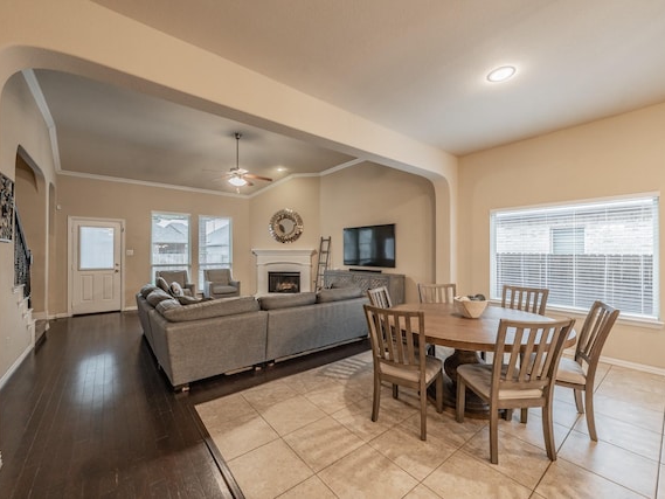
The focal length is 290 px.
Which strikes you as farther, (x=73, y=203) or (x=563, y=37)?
(x=73, y=203)

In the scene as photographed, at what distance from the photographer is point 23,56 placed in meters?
1.71

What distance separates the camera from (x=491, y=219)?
4.35 metres

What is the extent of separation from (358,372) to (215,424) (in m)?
1.50

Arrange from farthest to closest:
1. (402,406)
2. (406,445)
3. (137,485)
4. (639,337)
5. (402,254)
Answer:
1. (402,254)
2. (639,337)
3. (402,406)
4. (406,445)
5. (137,485)

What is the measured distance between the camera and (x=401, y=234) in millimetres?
5430

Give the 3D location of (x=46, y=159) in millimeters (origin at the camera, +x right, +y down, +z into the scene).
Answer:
(-4442, -1394, 4568)

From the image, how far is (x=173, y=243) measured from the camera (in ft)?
24.4

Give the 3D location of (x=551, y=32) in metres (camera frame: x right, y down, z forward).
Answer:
(1.52, -1.51, 2.04)

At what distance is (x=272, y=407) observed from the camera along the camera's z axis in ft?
8.20

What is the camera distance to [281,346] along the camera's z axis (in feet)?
11.0

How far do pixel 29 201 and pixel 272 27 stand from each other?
5.19m

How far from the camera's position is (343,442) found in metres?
2.03

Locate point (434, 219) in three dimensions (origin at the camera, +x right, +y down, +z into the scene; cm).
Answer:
(173, -51, 497)

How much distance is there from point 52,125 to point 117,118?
1296mm

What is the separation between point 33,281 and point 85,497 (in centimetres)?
515

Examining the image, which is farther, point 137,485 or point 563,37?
point 563,37

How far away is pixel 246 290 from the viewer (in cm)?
845

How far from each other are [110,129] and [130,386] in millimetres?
3482

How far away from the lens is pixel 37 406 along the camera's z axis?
249 cm

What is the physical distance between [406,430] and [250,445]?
1113 millimetres

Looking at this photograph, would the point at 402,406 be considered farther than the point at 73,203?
No

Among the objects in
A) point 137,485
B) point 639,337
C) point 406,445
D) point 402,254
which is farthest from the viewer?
point 402,254
